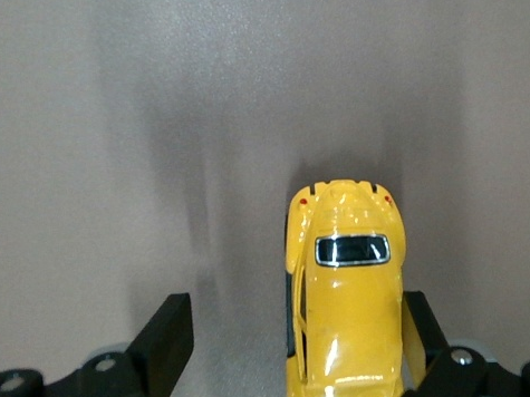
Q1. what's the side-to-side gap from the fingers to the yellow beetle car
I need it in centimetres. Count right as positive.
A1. +1.7

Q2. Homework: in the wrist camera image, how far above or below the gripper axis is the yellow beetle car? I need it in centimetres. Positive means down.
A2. -2.6

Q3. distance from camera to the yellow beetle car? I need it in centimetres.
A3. 15.7

